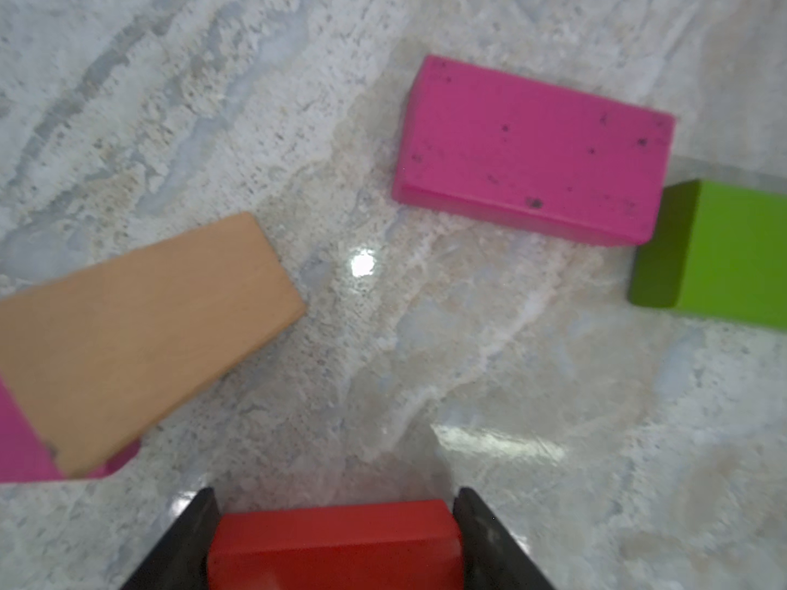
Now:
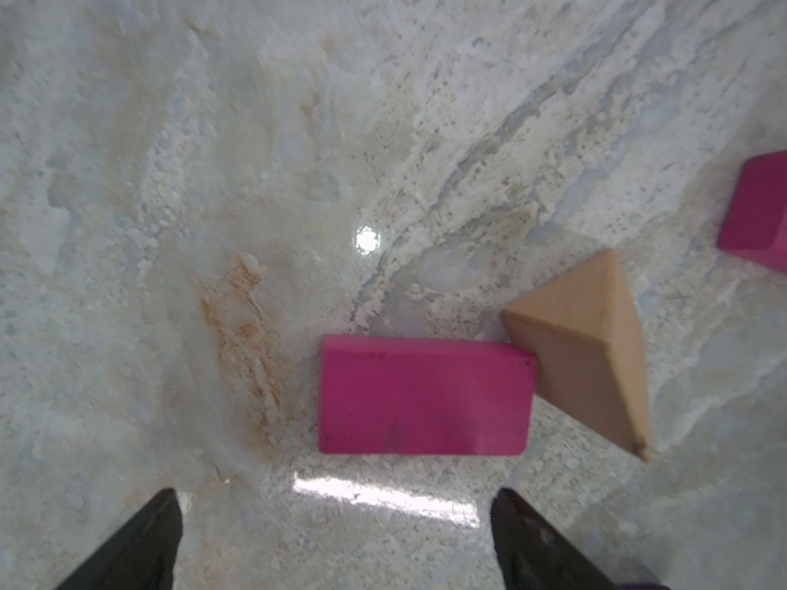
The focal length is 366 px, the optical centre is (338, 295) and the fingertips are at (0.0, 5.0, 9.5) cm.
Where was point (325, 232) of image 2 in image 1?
out of view
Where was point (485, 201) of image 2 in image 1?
[76, 169]
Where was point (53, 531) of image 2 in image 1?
out of view
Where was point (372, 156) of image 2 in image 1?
out of view
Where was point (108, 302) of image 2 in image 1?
out of view
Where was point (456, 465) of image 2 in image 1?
[90, 494]
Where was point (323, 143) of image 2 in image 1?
out of view
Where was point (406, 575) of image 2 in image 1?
out of view
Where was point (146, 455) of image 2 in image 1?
out of view
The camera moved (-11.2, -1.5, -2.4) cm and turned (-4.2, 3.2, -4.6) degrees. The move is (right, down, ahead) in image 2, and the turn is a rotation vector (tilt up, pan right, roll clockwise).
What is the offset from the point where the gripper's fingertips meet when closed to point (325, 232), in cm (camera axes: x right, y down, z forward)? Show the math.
Match in image 1: out of view, so can't triangulate
Depth by eye ≈ 10.7 cm
Right of the camera = (x - centre x) × depth / focal length = (325 - 338) × 10.7 / 366 = -0.4 cm
Down from the camera = (y - centre y) × depth / focal length = (232 - 295) × 10.7 / 366 = -1.8 cm
Offset = (right, down, depth) - fingertips = (-0.4, -1.8, 10.7) - (0.0, 5.0, 9.5) = (-0.4, -6.8, 1.2) cm
Would the fingertips close on that exact spot? no
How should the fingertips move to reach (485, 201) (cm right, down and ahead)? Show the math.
Match in image 1: (76, 169)
Lens distortion: small
Corrected for the turn = (76, 169) rotated by (4.2, -3.2, 4.6) degrees = (48, 109)
Disparity in x = 48 - 485 = -437 px
Pixels from centre = 48 - 338 = -290 px
Depth = (focal length × move right - pixels from centre × move ahead) / disparity = (366 × (-11.2) - (-290) × (-2.4)) / (-437) = (-4099.2 - 696) / (-437) = -4795.2 / (-437) = 11.0 cm
Right of the camera = (x - centre x) × depth / focal length = (485 - 338) × 11.0 / 366 = 4.4 cm
Down from the camera = (y - centre y) × depth / focal length = (201 - 295) × 11.0 / 366 = -2.8 cm
Offset = (right, down, depth) - fingertips = (4.4, -2.8, 11.0) - (0.0, 5.0, 9.5) = (4.4, -7.8, 1.5) cm
Would the fingertips close on that exact spot? no
